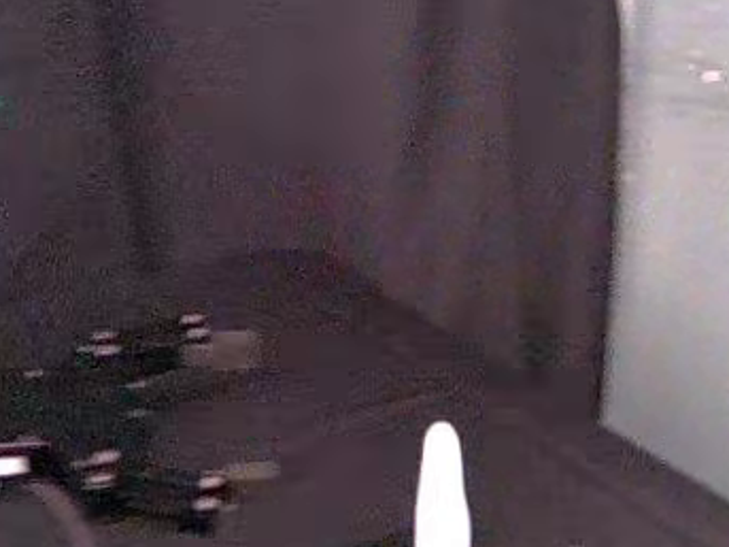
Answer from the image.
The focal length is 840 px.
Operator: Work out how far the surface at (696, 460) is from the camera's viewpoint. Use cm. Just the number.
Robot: 84.4
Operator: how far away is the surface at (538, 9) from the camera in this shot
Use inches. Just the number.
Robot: 30.5
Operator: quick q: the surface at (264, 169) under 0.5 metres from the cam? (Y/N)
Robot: N
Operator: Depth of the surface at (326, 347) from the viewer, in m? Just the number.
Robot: 0.651
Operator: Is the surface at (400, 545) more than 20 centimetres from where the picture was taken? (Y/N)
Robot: Y
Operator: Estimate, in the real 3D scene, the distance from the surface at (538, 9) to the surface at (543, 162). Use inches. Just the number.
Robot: 5.8
